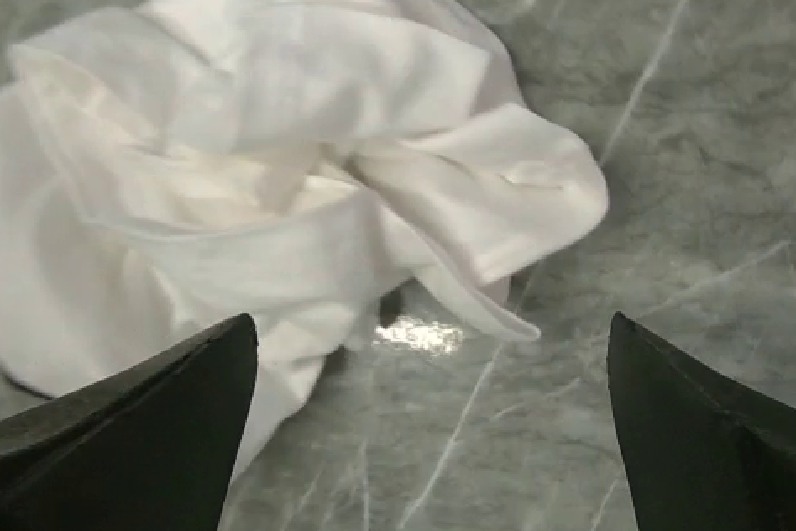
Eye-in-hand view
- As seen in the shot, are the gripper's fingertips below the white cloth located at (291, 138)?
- yes
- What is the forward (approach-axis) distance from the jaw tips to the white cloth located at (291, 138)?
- 9.0 centimeters
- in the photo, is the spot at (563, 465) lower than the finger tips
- yes
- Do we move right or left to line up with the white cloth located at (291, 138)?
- left
